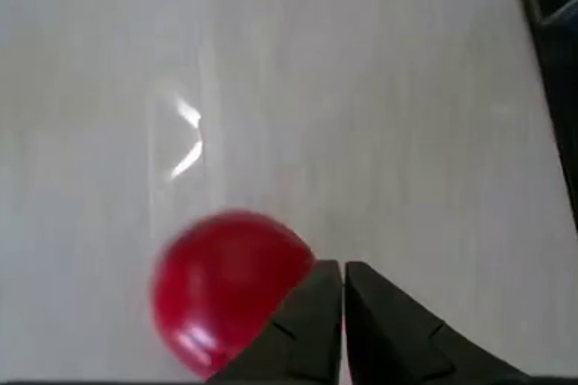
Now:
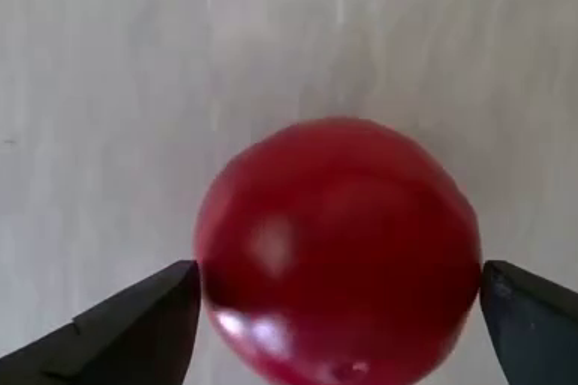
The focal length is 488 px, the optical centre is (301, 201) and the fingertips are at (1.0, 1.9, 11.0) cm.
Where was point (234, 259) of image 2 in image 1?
[175, 298]
